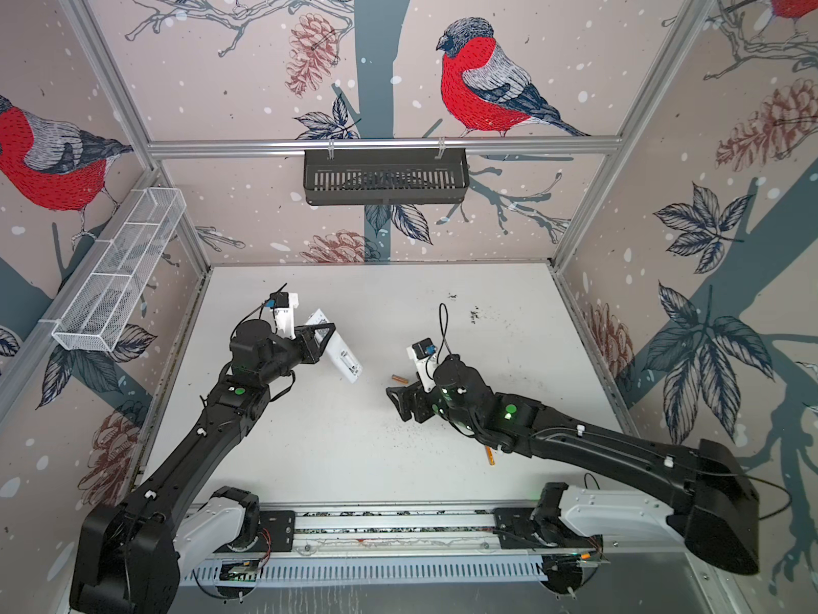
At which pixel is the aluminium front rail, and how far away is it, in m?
(349, 532), 0.762 m
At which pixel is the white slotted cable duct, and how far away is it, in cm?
(535, 571), 70.4 cm
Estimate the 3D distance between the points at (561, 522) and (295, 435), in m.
0.565
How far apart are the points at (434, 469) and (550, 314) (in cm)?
58.9
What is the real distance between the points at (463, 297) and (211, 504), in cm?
85.0
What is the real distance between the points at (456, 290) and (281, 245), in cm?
59.3
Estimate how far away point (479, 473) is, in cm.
82.6
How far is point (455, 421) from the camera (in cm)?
63.8
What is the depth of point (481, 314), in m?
1.111
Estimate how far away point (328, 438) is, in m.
0.885
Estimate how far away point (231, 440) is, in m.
0.554
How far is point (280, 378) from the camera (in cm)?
68.8
